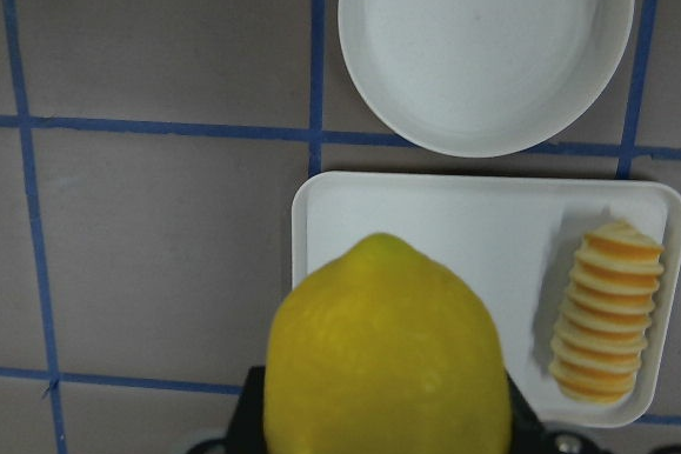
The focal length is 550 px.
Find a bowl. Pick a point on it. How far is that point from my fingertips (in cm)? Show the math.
Where the fingertips would meet: pixel (374, 394), depth ~ 16.0 cm
Bowl: pixel (487, 22), depth ~ 39.7 cm
Forward = object depth - fingertip depth = 39.7 - 16.0 = 23.7 cm
Right of the fingertips ~ 10.0 cm
Down from the fingertips ~ -18.5 cm
Distance = sqrt(forward**2 + right**2 + down**2) = sqrt(23.7**2 + 10.0**2 + (-18.5)**2) = 31.7 cm
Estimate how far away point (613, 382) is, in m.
0.420
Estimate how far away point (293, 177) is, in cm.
44.2
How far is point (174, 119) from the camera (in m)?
0.435
